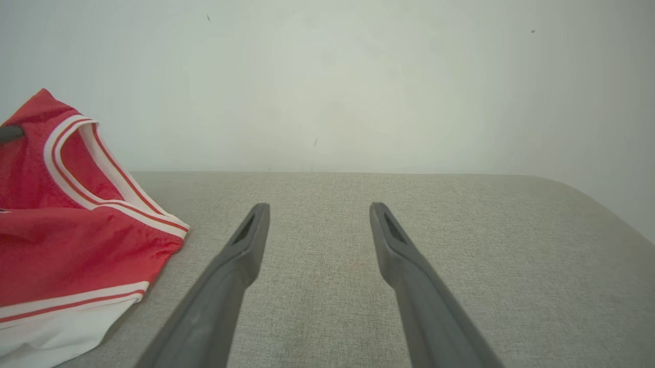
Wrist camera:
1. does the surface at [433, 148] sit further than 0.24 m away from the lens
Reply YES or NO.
YES
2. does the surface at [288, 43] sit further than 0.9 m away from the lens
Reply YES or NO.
NO
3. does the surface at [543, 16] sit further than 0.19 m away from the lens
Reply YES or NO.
YES
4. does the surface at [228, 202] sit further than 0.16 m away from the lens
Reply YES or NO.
YES
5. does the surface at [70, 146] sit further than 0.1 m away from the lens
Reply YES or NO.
YES
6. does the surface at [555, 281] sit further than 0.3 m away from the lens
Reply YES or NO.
NO
